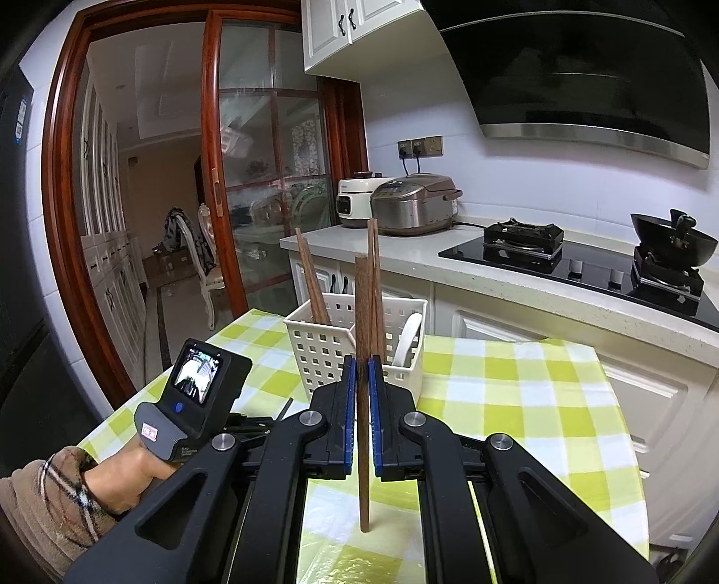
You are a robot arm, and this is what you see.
distance camera point (290,78)
[cm] Leave out the unit.
110.4
distance from camera to point (560,354)? [cm] Leave out the unit.
40.0
Estimate how far from the lens point (142,373) is. [cm] Leave out the unit.
158.9
What's the depth to point (162,280)? [cm] Leave out the unit.
403.7
From where this photo was taken, how far away is point (336,291)? [cm] Leave out the unit.
100.9
What's the 3D distance point (290,78) to point (142,373)? [cm] Leave out the unit.
224.5
